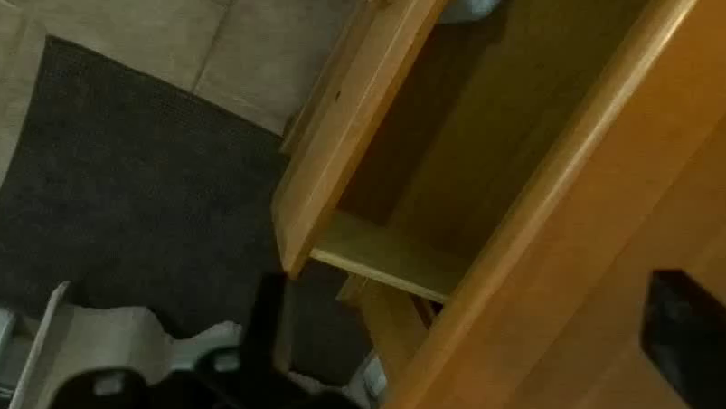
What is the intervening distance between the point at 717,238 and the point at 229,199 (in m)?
1.05

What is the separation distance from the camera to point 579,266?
1.759 ft

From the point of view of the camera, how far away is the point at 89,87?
1.27 m

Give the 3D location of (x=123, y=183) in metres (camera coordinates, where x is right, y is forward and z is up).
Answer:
(-0.499, 1.367, 0.044)

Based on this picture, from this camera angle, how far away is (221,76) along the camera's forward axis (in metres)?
1.33

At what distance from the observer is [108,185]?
4.469 ft

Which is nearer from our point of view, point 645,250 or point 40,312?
point 645,250

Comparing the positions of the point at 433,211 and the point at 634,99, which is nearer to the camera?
the point at 634,99

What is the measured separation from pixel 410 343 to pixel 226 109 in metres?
0.81

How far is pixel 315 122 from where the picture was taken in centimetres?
70.3

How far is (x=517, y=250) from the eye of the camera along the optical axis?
1.712ft

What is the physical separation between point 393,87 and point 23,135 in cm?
101.8

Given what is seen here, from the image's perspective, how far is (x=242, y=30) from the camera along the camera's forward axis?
4.236 ft

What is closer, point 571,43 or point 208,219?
point 571,43

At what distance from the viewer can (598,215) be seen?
51.8 centimetres

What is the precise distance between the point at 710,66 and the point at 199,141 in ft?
3.49

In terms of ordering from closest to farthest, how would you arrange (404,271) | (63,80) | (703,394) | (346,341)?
(703,394) → (404,271) → (63,80) → (346,341)

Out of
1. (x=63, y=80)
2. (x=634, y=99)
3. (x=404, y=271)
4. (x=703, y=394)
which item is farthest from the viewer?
(x=63, y=80)

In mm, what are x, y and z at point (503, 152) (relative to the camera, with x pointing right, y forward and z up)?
(156, 748, 58)

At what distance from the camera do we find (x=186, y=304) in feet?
4.96

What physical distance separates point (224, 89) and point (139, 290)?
0.50 metres

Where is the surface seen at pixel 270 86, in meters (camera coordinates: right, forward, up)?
(-0.190, 1.355, 0.242)

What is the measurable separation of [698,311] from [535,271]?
39.7 centimetres
